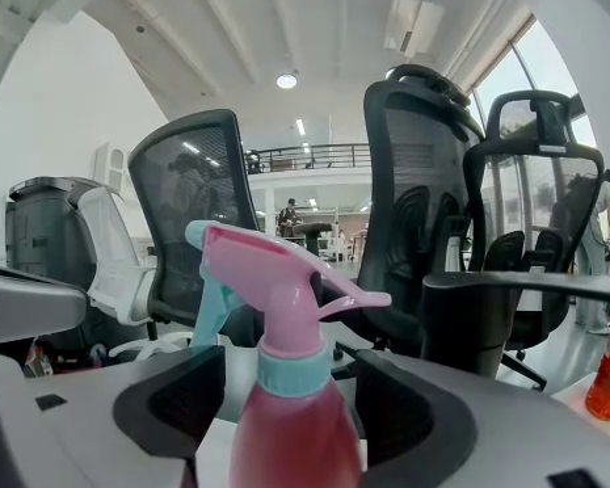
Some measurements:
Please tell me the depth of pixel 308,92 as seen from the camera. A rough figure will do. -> 4.4 m
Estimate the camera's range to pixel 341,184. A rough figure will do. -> 4.7 m
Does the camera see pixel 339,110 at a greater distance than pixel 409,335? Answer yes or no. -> Yes
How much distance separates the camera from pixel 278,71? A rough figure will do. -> 4.1 m
